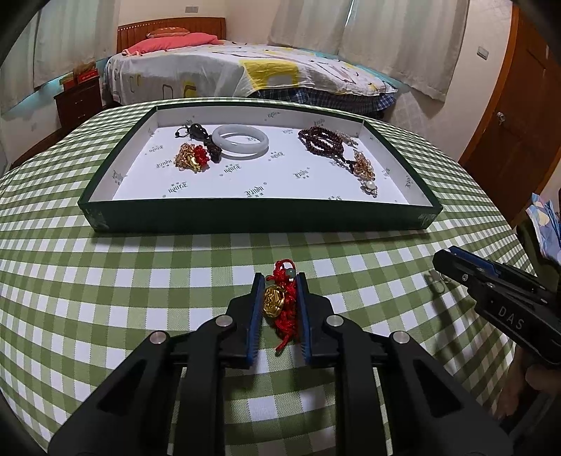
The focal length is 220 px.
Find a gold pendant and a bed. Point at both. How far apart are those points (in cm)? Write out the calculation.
Gold pendant: pixel (279, 303), depth ≈ 11.4 cm
Bed: pixel (245, 70), depth ≈ 41.8 cm
Offset in the image plane ≈ 42.6 cm
Depth offset = 41.8 − 11.4 = 30.4 cm
Straight-line distance = √(offset in the image plane² + depth offset²) = √(42.6² + 30.4²) = 52.3 cm
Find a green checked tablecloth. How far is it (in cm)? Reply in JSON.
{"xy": [105, 288], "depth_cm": 10.9}
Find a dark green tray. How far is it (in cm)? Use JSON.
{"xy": [259, 219], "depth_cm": 15.2}
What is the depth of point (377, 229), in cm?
18.6
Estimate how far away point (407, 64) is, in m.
1.03
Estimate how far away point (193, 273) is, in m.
0.13
